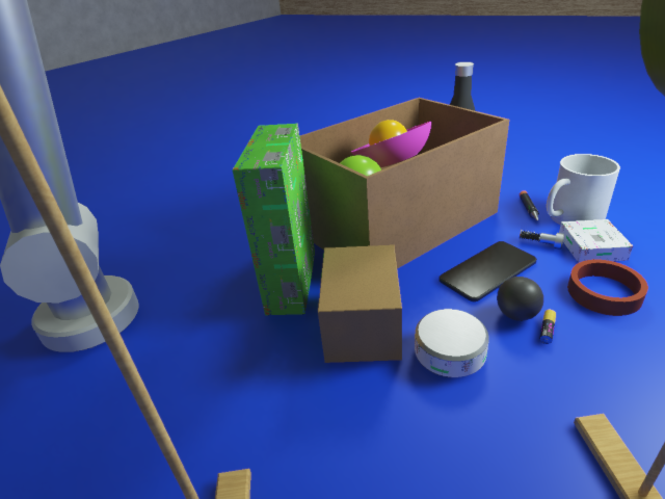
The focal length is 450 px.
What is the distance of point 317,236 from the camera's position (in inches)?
29.78

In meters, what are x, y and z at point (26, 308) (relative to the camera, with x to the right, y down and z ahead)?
(-0.458, 0.088, 0.697)

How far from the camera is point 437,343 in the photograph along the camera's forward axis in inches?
20.23

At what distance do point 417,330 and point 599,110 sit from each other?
102.6 centimetres

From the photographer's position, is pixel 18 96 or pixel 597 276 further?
pixel 597 276

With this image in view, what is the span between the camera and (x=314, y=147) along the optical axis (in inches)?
29.52

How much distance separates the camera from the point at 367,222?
618 millimetres

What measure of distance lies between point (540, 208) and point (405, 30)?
80.57 inches

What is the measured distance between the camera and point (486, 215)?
0.792m

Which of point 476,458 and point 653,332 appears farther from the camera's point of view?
point 653,332

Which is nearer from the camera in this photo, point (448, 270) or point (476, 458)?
point (476, 458)

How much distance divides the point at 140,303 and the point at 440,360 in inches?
17.51

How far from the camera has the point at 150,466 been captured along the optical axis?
461mm

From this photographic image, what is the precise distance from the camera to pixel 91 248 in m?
0.562

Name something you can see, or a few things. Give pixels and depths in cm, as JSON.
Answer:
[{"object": "can", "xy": [451, 343], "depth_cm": 51.2}, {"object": "phone", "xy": [487, 270], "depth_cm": 65.9}, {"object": "ball", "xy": [520, 298], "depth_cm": 54.7}, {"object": "box", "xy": [595, 240], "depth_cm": 66.6}]

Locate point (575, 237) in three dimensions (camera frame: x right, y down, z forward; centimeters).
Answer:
(37.0, -1.8, 67.7)

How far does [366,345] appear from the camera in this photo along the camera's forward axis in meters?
0.532

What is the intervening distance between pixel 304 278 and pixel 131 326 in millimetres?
250
